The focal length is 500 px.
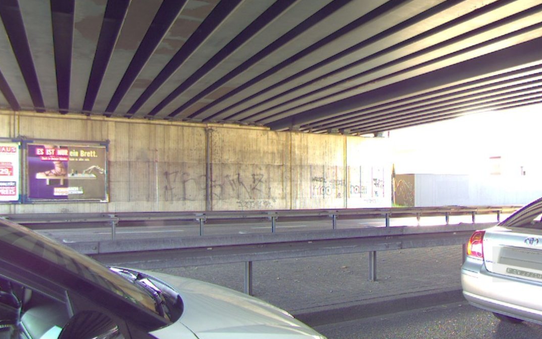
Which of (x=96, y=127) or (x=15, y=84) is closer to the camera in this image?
(x=15, y=84)

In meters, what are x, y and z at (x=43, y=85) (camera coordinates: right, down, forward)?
(-8.73, -3.09, 19.13)

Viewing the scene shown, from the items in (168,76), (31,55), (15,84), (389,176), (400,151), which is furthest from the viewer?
(400,151)

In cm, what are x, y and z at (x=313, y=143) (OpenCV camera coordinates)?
(265, -155, 3133)

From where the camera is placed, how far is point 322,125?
1337 inches

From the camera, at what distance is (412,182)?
120ft

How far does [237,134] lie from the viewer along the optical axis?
28.6m

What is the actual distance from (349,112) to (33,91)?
1588 centimetres

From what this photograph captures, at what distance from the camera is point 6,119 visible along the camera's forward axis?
22567 mm

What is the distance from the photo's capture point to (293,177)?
100 ft

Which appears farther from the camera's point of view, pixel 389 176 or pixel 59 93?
pixel 389 176

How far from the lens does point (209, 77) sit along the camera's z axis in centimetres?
1781

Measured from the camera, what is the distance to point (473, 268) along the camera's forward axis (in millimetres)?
4832

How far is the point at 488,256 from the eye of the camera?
15.5 feet

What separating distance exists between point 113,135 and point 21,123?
164 inches

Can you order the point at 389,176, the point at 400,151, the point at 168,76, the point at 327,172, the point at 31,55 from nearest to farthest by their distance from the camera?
the point at 31,55
the point at 168,76
the point at 327,172
the point at 389,176
the point at 400,151

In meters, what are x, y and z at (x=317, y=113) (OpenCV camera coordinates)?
(2.61, -3.06, 28.29)

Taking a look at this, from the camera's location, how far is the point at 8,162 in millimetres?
22501

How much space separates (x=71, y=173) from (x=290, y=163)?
12702 millimetres

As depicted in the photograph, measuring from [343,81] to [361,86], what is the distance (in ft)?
4.04

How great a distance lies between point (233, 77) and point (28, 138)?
11.3 m

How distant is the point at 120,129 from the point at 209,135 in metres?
4.91

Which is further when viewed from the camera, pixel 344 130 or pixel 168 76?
pixel 344 130
